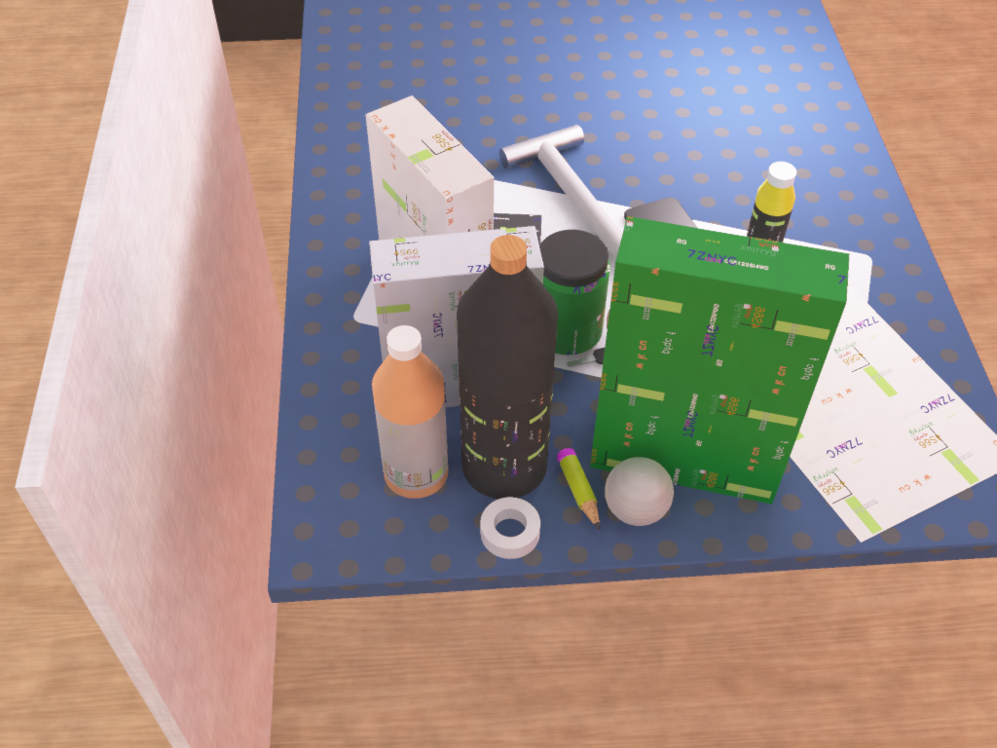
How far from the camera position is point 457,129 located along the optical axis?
1.485m

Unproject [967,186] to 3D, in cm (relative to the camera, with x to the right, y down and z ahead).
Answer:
(115.6, -46.2, 275.4)

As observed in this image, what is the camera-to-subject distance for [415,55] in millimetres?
1587

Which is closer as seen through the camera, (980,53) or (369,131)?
(369,131)

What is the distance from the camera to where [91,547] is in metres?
0.997

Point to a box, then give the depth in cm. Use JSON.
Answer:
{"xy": [714, 354], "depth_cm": 97.0}

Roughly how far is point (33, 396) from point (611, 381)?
1.684 meters

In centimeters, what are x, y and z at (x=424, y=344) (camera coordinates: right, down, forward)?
(-7.3, -2.9, 110.9)

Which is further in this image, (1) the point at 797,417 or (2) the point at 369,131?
(2) the point at 369,131

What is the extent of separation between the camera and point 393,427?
3.388ft

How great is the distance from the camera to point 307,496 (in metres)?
1.124

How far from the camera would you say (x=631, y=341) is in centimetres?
98.3

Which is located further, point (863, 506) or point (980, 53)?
point (980, 53)

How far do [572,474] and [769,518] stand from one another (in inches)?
7.87

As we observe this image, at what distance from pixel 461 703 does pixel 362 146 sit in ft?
3.228

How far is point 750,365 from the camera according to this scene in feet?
3.185

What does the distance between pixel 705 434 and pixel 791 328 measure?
0.172 metres

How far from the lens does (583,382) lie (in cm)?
121.8
